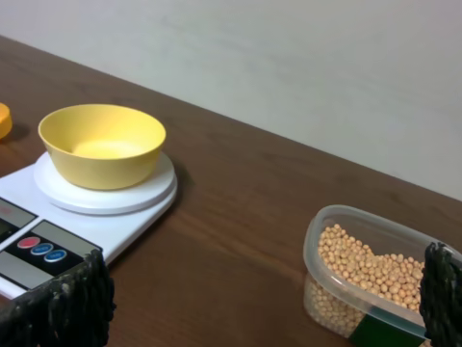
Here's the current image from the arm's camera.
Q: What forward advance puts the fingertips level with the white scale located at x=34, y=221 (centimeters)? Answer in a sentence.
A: Projected onto the approach axis, the distance from the fingertips to the white scale located at x=34, y=221 comes to 16.3 centimeters.
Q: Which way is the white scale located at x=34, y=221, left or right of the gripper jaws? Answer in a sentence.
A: Aligning the TCP with the white scale located at x=34, y=221 requires a shift to the left.
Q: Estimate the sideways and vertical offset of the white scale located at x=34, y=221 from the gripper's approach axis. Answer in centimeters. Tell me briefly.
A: Shift 20.7 centimeters to the left and 8.6 centimeters down.
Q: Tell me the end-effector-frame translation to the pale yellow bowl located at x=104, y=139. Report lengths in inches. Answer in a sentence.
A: It's 7.1 inches to the left, 1.7 inches down and 10.5 inches forward in the gripper's frame.
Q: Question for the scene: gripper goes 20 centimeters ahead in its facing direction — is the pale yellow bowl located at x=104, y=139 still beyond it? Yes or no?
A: Yes.
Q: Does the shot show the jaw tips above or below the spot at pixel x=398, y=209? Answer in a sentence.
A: In the shot, the jaw tips are below the spot at pixel x=398, y=209.
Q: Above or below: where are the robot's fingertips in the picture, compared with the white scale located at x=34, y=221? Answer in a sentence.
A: The robot's fingertips appear below the white scale located at x=34, y=221 in the picture.
